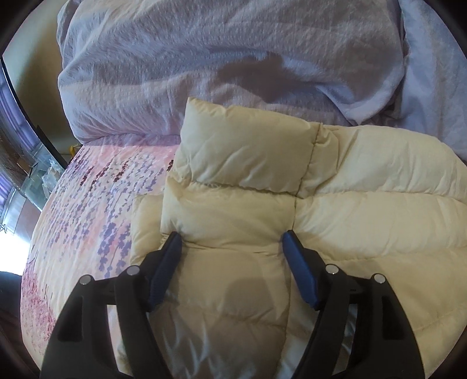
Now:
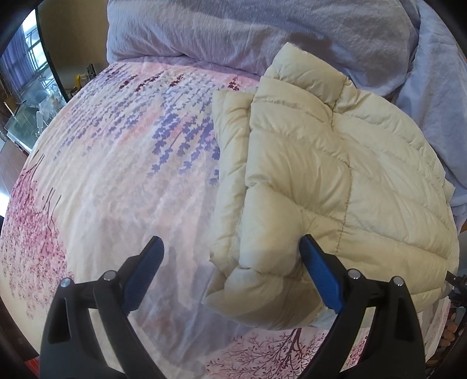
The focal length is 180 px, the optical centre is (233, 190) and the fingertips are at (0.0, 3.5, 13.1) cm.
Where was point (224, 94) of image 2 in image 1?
[138, 203]
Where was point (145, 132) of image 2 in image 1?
[94, 244]
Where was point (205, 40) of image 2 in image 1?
[132, 117]
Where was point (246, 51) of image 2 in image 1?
[175, 116]
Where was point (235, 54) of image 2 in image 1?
[166, 123]
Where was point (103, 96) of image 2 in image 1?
[70, 195]
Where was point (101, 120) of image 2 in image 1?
[68, 225]
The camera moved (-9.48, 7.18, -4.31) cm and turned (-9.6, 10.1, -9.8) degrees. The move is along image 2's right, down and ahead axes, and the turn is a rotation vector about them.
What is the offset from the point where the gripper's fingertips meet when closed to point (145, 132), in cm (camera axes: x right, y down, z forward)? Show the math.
Same point in image 1: (94, 244)
Lens distortion: too large to triangulate
Depth ≈ 17.0 cm
Right of the camera ≈ -9.4 cm
Down from the camera ≈ -6.3 cm
From the fingertips = (right, down, depth) − fingertips = (-9.4, -6.3, 17.0) − (0.0, 3.5, 13.1) = (-9.4, -9.8, 3.9) cm
Between the fingers? no
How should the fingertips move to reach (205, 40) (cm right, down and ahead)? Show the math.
Same point in image 1: (132, 117)
Lens distortion: too large to triangulate
Depth ≈ 18.7 cm
Right of the camera ≈ -4.0 cm
Down from the camera ≈ -21.5 cm
From the fingertips = (right, down, depth) − fingertips = (-4.0, -21.5, 18.7) − (0.0, 3.5, 13.1) = (-4.0, -25.0, 5.6) cm
Between the fingers? no
